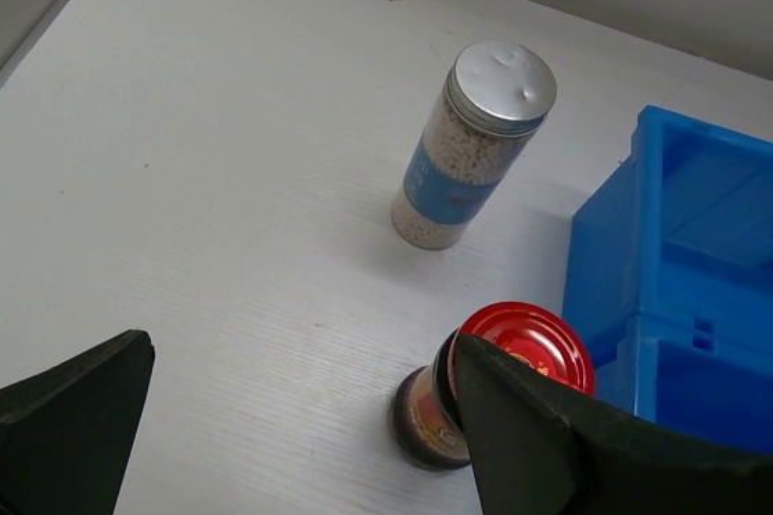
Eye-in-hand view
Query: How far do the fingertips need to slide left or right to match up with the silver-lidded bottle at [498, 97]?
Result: 9.8 centimeters to the right
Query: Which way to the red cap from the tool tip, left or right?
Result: right
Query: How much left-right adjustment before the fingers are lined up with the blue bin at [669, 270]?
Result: 28.1 centimeters to the right
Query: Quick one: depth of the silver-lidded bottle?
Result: roughly 28.4 centimeters
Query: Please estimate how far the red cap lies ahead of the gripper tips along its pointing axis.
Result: roughly 6.0 centimeters
